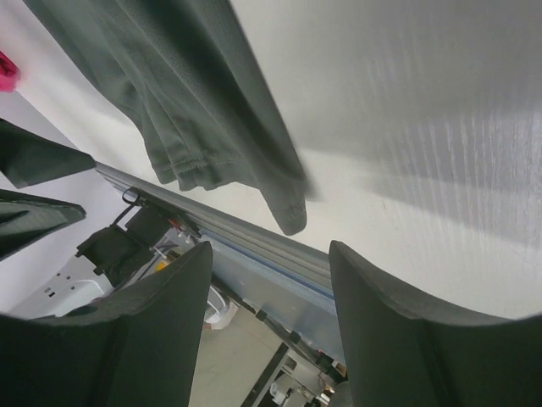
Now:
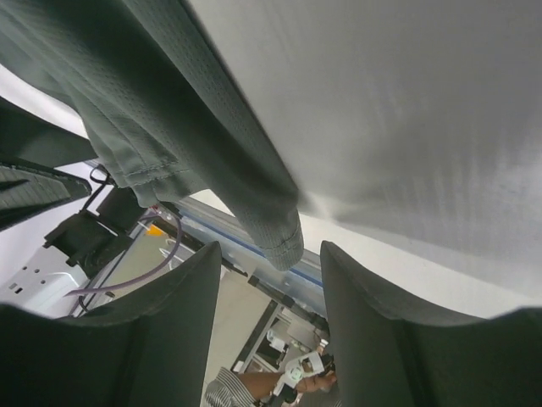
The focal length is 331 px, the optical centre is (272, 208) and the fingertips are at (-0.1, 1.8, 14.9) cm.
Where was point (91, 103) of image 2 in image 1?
[160, 105]
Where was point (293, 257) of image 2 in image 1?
[298, 224]
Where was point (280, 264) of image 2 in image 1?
[287, 227]
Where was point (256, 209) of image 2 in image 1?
[272, 179]
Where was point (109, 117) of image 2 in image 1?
[170, 116]
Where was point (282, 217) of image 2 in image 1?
[291, 188]
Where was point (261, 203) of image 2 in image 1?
[276, 175]
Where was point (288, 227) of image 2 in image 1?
[295, 197]
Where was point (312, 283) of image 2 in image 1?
[321, 295]
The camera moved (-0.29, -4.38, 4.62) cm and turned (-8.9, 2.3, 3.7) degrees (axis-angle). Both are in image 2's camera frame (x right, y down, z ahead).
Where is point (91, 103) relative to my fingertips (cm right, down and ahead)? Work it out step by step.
Same point in image 1: (160, 105)
Lens distortion: small
Without the rotation = (160, 105) rotated by (8.9, -2.3, -3.7) degrees = (129, 52)
Shift in y = 52 − 103 = -51 px
Pixels from centre = 52 − 208 = -156 px
Depth = (focal length × move down − pixels from centre × move ahead) ÷ shift = (331 × (-4.38) − (-156) × 4.62) ÷ (-51) = (-1449.78 − (-720.72)) ÷ (-51) = -729.06 ÷ (-51) = 14.3 cm
Right of the camera = (x − centre x) × depth ÷ focal length = (91 − 272) × 14.3 ÷ 331 = -7.8 cm
Down from the camera = (y − centre y) × depth ÷ focal length = (103 − 208) × 14.3 ÷ 331 = -4.5 cm
From the fingertips = (right, down, depth) − fingertips = (-7.8, -4.5, 14.3) − (-0.1, 1.8, 14.9) = (-7.7, -6.3, -0.6) cm
Would closing now pinch that exact spot? no
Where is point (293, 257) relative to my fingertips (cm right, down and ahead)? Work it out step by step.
Same point in image 1: (298, 224)
Lens distortion: small
Without the rotation = (298, 224) rotated by (8.9, -2.3, -3.7) degrees = (284, 171)
Shift in y = 171 − 257 = -86 px
Pixels from centre = 171 − 208 = -37 px
Depth = (focal length × move down − pixels from centre × move ahead) ÷ shift = (331 × (-4.38) − (-37) × 4.62) ÷ (-86) = (-1449.78 − (-170.94)) ÷ (-86) = -1278.84 ÷ (-86) = 14.9 cm
Right of the camera = (x − centre x) × depth ÷ focal length = (293 − 272) × 14.9 ÷ 331 = 0.9 cm
Down from the camera = (y − centre y) × depth ÷ focal length = (257 − 208) × 14.9 ÷ 331 = 2.2 cm
From the fingertips = (right, down, depth) − fingertips = (0.9, 2.2, 14.9) − (-0.1, 1.8, 14.9) = (1.0, 0.4, 0.0) cm
Would closing now pinch that exact spot? yes
